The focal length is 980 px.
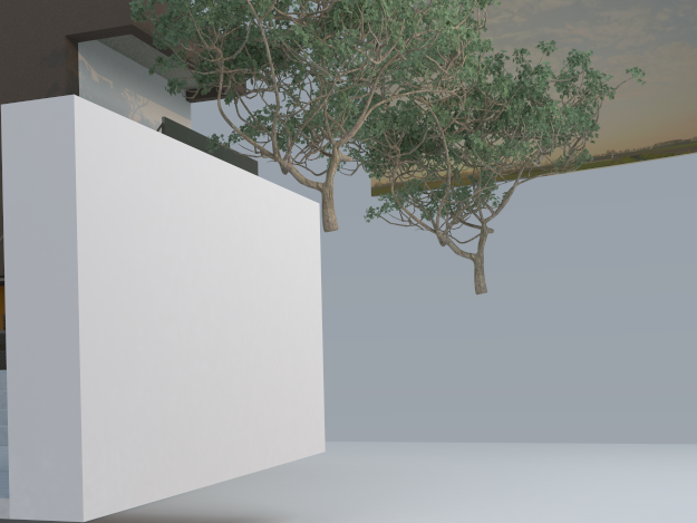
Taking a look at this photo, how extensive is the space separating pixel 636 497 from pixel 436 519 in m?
2.49

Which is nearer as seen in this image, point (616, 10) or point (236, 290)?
point (236, 290)

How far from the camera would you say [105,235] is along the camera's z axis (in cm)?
567

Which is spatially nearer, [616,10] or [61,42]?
[61,42]

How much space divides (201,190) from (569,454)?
9.84m

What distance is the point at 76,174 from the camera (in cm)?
542

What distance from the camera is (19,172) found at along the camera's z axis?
553 cm

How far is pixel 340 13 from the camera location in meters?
11.3

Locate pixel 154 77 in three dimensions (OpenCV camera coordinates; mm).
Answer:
(-2945, -2775, 15084)

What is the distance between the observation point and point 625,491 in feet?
35.6

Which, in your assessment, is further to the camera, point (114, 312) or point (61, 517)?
point (114, 312)

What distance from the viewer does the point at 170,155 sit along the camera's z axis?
6.53 meters

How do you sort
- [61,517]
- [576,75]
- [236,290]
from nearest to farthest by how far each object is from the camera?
[61,517] < [236,290] < [576,75]

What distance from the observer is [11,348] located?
545cm

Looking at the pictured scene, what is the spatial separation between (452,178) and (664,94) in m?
4.92

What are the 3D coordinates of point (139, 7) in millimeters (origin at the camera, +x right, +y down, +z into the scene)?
(-2447, -2962, 11722)

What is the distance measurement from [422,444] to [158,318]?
11707 millimetres

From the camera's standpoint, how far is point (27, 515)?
5330 mm

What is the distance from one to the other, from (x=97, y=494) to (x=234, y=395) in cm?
201

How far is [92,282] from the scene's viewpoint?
216 inches

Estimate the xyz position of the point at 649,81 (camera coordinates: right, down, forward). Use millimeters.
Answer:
(6160, -3645, 21182)

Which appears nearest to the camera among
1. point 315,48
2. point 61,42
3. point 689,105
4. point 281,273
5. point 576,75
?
point 281,273

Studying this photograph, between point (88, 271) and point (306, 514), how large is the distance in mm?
4782
